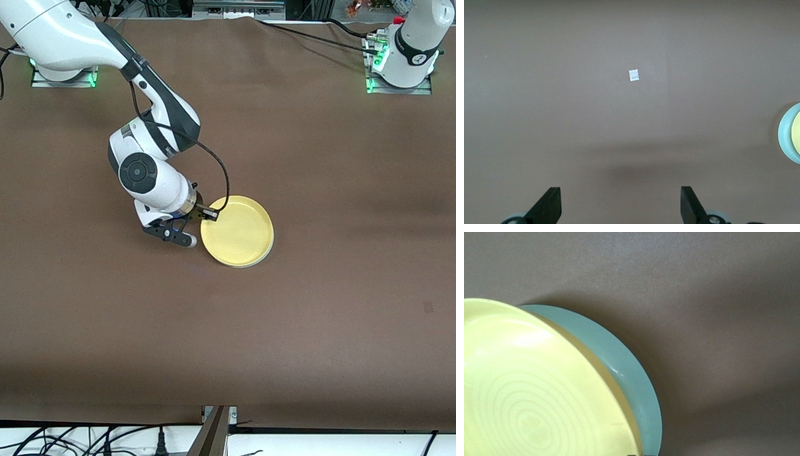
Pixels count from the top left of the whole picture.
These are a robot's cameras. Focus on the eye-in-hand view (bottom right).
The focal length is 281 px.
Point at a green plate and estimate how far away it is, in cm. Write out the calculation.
Location: (639, 385)
Opposite edges: (557, 307), (662, 433)
Size in pixels = √((662 − 557)² + (433 − 307)²) = 164 px
Physical size ≈ 11.9 cm
Depth = focal length × physical size ÷ size in pixels = 281 × 11.9 ÷ 164 = 20.4 cm
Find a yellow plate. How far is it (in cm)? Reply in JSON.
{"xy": [522, 413], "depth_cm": 18.7}
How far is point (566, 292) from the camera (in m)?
0.198
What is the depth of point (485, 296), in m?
0.212
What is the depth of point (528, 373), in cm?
17.7
